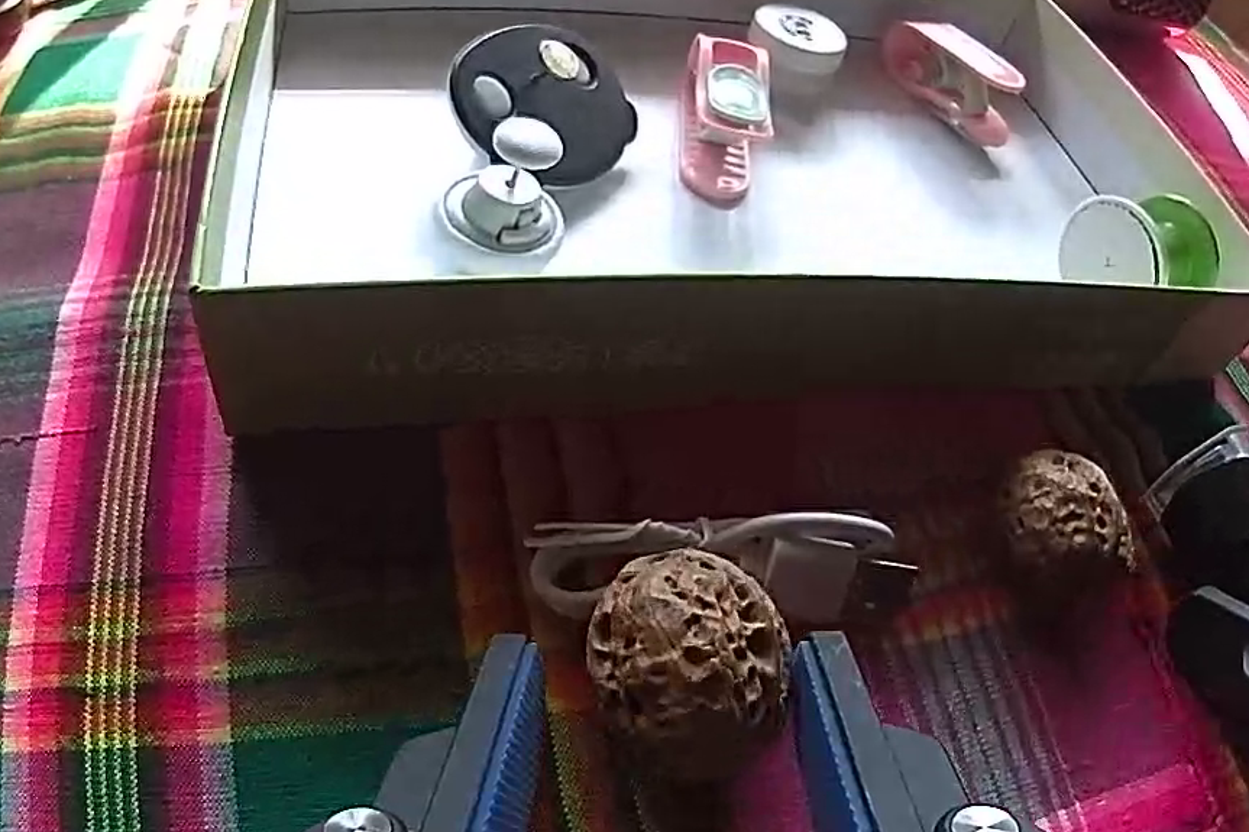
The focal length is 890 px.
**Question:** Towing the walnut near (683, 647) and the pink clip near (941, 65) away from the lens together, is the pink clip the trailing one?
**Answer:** no

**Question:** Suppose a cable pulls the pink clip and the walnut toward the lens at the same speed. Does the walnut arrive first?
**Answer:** yes

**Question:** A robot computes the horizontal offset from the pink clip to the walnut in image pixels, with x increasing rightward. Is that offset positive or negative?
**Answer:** negative

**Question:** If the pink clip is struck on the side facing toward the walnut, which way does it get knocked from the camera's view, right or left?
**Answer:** right

